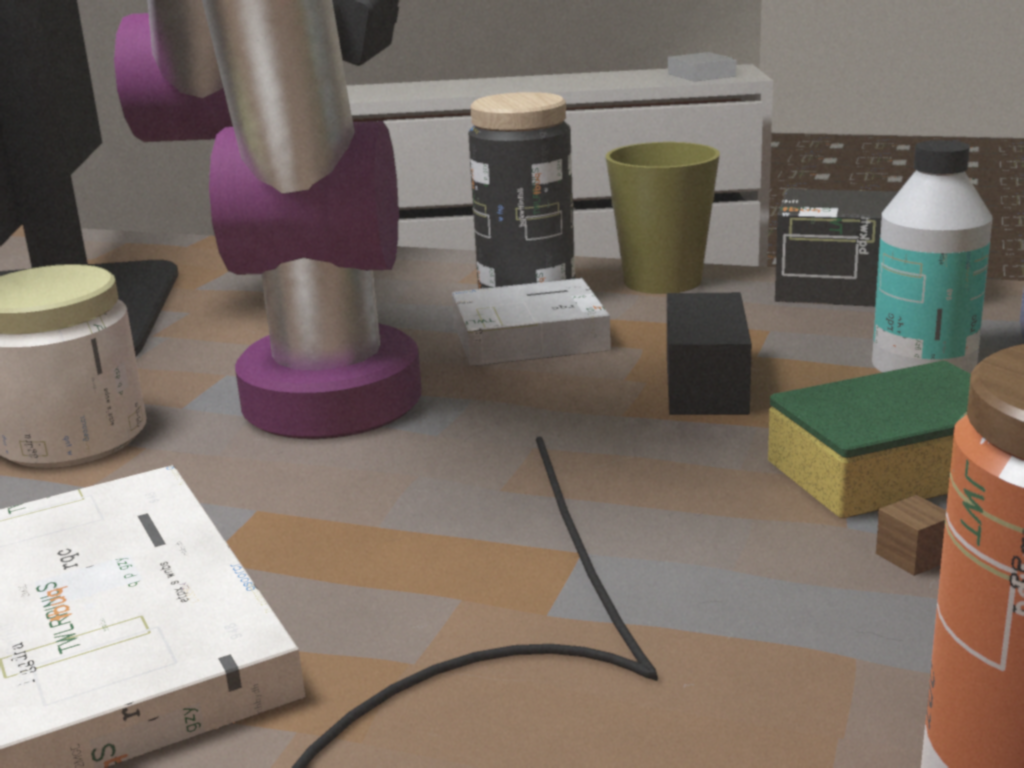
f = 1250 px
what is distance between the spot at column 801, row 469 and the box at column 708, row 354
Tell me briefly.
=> 10.3 cm
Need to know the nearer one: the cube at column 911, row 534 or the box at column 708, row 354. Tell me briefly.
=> Pretty sure it's the cube.
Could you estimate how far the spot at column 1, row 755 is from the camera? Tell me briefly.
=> The camera is 43.9 cm from the spot at column 1, row 755.
